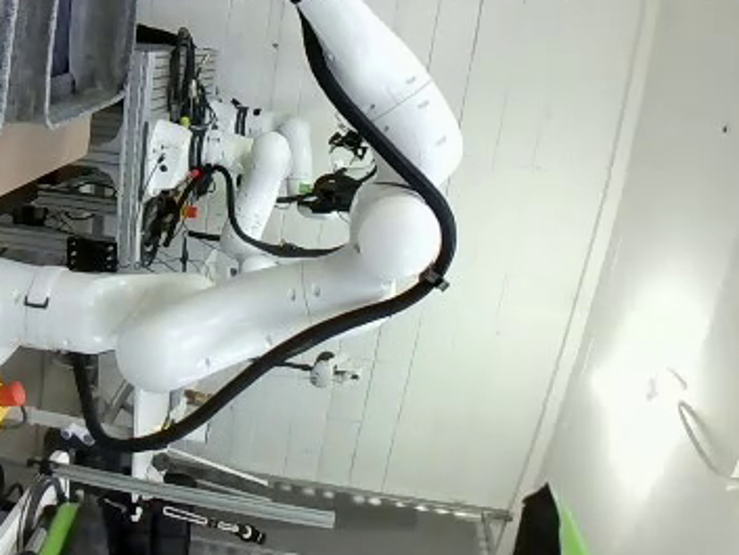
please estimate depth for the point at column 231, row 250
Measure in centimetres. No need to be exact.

204 cm

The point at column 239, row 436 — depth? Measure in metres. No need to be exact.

4.14 m

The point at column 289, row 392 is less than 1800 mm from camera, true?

no

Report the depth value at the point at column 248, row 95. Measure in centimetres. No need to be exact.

369 cm

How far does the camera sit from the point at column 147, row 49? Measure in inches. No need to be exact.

75 in

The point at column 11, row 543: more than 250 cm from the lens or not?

no

